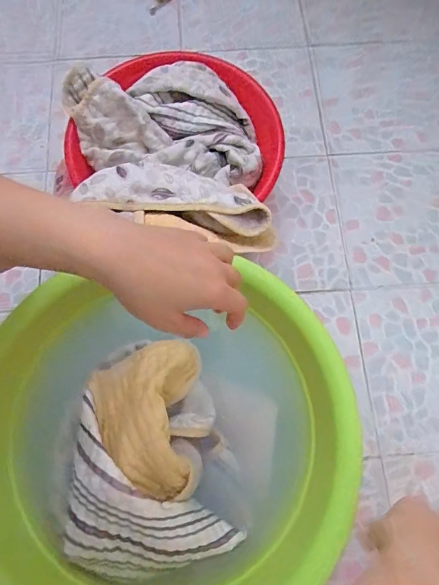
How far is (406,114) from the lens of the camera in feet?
2.738

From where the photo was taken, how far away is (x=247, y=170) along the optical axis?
62.1 cm

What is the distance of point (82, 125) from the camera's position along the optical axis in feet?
2.024

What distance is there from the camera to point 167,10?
86.7 cm

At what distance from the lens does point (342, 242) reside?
2.462 ft

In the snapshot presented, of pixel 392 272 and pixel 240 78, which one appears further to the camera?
pixel 392 272

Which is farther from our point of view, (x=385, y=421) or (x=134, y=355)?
(x=385, y=421)

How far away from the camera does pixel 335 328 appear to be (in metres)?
0.706

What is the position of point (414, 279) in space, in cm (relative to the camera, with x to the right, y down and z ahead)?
(38.1, -2.6, 73.8)

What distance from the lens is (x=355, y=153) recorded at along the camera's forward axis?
2.648ft

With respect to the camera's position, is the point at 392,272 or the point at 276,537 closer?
the point at 276,537

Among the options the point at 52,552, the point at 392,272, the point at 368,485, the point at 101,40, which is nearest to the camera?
the point at 52,552

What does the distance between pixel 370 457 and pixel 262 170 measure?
1.700 feet

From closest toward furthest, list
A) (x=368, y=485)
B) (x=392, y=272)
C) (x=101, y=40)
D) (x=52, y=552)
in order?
(x=52, y=552), (x=368, y=485), (x=392, y=272), (x=101, y=40)

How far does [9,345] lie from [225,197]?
0.361 m

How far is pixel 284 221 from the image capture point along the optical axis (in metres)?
0.739

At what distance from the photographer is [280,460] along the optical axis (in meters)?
0.532

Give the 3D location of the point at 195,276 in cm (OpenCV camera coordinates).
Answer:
(-1.8, -1.2, 27.8)

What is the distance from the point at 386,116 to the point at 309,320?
0.584m

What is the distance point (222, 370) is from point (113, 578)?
298mm

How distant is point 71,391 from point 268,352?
29.3 centimetres

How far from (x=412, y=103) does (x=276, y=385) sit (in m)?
0.719

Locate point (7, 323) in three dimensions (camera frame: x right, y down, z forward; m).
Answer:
(-0.285, 0.042, 0.499)
